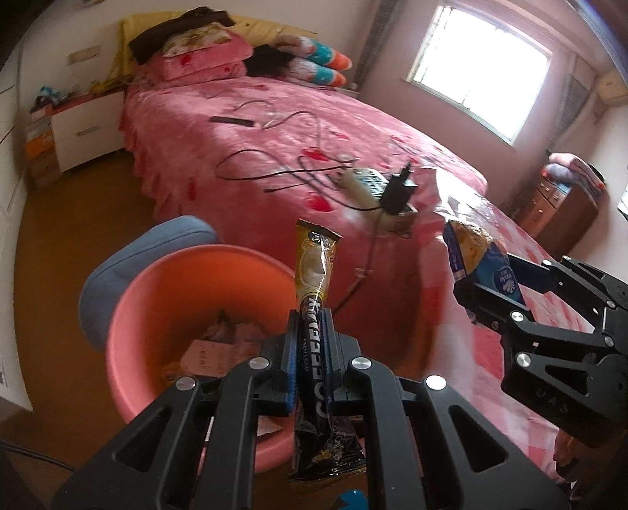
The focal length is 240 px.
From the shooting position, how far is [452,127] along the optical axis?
6.704 feet

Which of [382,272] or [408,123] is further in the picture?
[408,123]

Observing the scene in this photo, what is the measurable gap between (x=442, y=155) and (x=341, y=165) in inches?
37.54

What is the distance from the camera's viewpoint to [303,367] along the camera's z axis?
9.0 centimetres

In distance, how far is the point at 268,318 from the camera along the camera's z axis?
307mm

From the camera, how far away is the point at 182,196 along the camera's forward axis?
517mm

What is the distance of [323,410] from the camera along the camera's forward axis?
0.238 feet

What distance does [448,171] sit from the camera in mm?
885

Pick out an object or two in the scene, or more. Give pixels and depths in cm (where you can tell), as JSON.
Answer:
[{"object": "bed", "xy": [274, 128], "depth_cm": 65.8}, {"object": "charger cable", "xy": [373, 247]}, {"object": "pink bin", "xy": [164, 298], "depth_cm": 22.6}, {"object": "coffee sachet", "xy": [314, 290], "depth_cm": 12.3}]

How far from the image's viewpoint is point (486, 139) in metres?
1.833

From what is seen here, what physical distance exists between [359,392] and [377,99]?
3.184m

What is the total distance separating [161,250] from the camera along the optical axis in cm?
26.9

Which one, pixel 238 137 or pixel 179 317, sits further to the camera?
pixel 238 137

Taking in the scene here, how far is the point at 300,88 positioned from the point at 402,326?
164.3 cm

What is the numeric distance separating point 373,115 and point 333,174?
3.778 ft

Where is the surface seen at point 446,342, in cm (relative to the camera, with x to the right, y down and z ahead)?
(8.8, 5.6, 13.2)

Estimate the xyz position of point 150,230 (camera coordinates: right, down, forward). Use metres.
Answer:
(-0.215, -0.034, 0.270)

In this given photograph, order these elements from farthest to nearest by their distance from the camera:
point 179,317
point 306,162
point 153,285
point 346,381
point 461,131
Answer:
point 461,131 → point 306,162 → point 179,317 → point 153,285 → point 346,381
